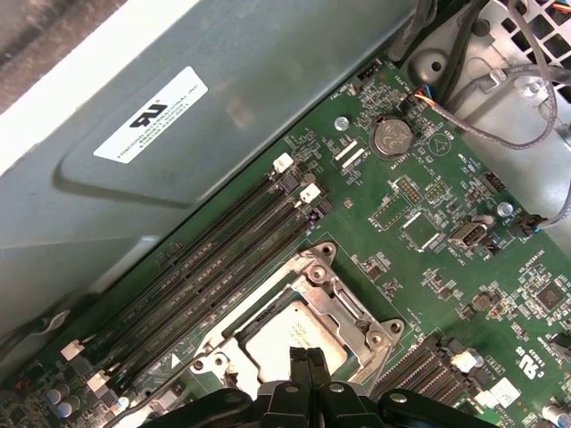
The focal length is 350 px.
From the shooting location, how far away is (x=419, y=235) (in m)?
0.192

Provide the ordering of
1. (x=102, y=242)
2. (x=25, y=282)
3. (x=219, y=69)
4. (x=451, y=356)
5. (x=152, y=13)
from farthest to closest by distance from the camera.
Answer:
1. (x=451, y=356)
2. (x=102, y=242)
3. (x=25, y=282)
4. (x=219, y=69)
5. (x=152, y=13)

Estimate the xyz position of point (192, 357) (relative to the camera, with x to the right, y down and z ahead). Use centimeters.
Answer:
(-5.1, 7.6, 19.2)

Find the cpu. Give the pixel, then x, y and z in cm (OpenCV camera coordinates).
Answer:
(281, 337), at (-0.2, 6.2, 18.3)

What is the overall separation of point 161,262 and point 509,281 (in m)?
0.192

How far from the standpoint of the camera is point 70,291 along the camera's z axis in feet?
0.551

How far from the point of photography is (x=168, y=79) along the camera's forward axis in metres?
0.077

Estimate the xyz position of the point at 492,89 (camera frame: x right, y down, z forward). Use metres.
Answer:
(0.124, -0.077, 0.208)

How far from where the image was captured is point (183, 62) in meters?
0.075

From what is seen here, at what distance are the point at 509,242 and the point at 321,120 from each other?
123 mm

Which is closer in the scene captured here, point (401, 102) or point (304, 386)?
point (304, 386)

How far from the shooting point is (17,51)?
44 millimetres

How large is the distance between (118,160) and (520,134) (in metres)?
0.220

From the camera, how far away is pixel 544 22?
0.177 meters

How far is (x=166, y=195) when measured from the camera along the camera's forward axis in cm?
14.2

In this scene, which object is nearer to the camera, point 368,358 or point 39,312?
point 39,312

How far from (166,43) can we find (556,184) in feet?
0.757

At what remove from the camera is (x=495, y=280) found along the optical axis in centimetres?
19.1
